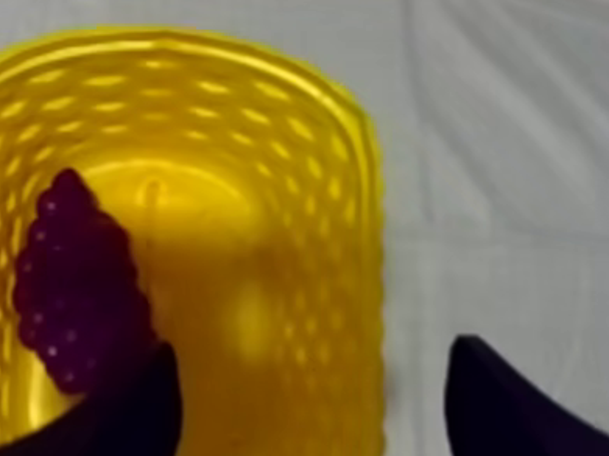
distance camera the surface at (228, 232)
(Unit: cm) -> 31.9
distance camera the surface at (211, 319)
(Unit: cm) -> 30.6
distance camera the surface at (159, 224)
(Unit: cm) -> 31.1
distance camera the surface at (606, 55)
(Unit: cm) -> 42.1
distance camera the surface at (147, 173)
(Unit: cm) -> 31.5
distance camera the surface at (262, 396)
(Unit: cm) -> 30.0
